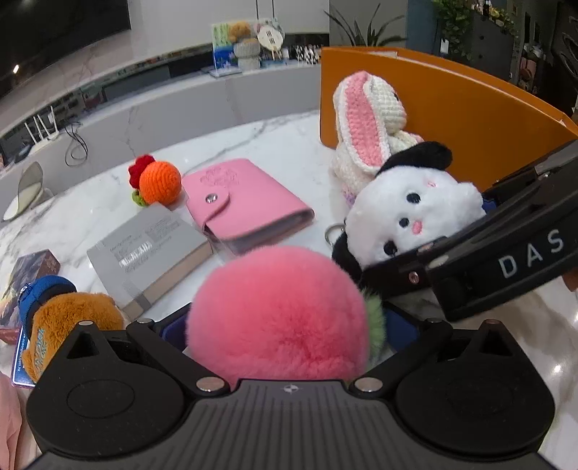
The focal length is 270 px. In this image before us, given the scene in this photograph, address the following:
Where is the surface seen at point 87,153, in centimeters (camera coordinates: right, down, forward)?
(-100.2, -43.7, 100.1)

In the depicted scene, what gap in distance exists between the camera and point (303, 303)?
0.094m

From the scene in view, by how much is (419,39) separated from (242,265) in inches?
102.35

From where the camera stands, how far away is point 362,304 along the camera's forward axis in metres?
0.109

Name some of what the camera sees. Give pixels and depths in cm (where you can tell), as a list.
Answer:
- pink card wallet [238, 202]: 20.4 cm
- blue cap [49, 291]
- orange crocheted ball [158, 182]: 21.6 cm
- fluffy pink ball [282, 310]: 9.2 cm
- grey book [148, 249]: 18.0 cm

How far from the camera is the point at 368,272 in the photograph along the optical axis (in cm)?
12.6

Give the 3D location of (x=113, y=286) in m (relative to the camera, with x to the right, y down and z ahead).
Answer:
(-0.123, 0.031, 0.156)

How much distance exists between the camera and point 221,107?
48.29 inches

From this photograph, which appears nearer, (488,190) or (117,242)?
(488,190)

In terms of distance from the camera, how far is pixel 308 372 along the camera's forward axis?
86 mm

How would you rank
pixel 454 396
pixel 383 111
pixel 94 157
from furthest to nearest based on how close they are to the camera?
pixel 94 157 → pixel 383 111 → pixel 454 396

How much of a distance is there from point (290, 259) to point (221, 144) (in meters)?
0.269

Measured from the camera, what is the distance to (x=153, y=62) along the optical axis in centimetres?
110.7

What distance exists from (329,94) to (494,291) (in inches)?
10.38

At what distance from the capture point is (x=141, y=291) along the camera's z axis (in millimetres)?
156

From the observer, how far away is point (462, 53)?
61.59 inches

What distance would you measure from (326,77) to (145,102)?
1163 millimetres

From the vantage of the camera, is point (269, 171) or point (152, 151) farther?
point (152, 151)
